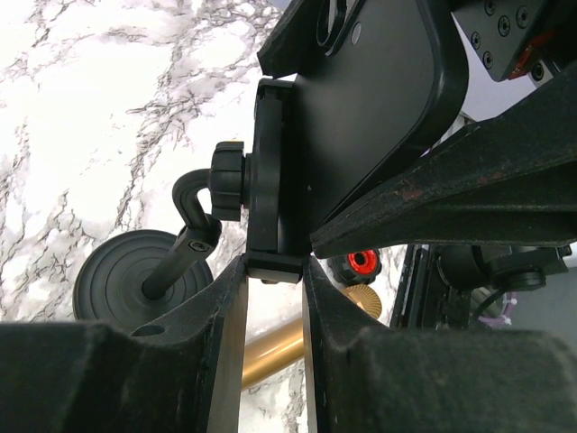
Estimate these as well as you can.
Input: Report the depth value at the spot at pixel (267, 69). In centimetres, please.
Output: approx. 13.8 cm
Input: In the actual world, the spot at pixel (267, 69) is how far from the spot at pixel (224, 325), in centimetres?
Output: approx. 9.9 cm
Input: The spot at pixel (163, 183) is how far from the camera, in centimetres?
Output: approx. 35.3 cm
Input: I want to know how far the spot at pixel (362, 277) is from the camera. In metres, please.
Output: approx. 0.374 m
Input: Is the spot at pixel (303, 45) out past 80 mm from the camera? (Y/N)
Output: Y
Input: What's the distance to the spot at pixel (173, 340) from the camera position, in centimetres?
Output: approx. 6.5 cm
